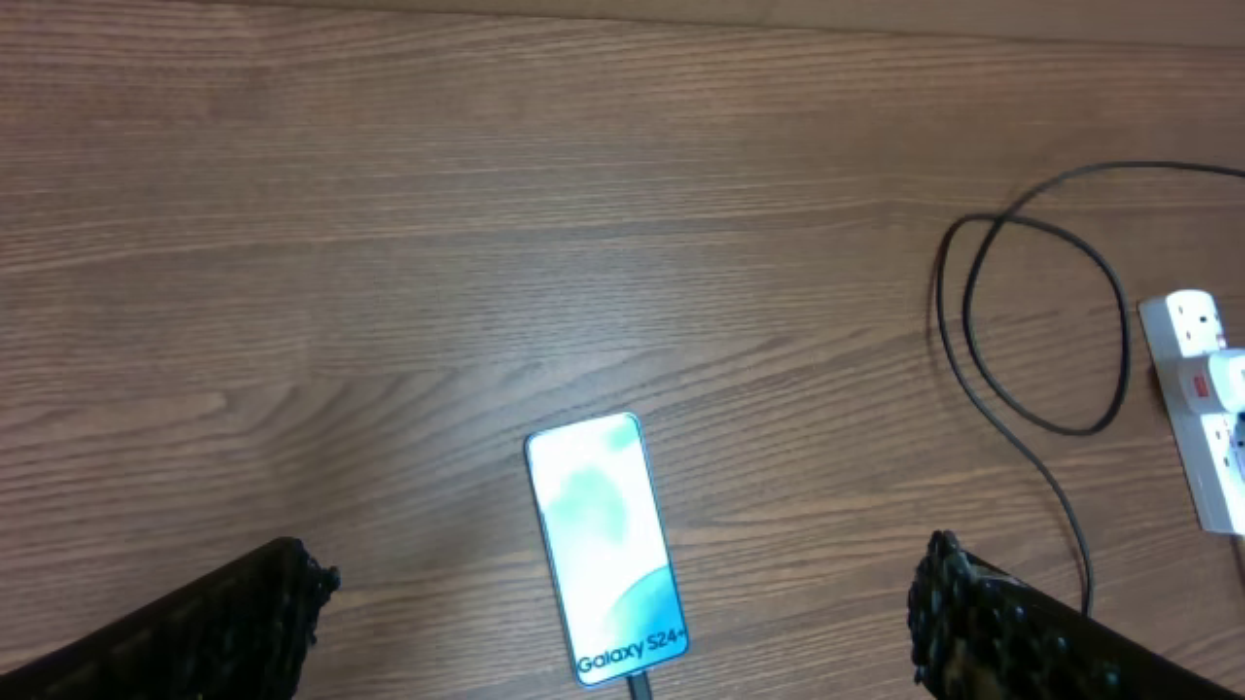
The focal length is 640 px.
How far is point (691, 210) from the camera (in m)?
0.465
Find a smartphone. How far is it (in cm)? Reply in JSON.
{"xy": [619, 603], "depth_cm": 39.6}
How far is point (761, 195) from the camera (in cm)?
48.3
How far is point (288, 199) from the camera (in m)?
0.396
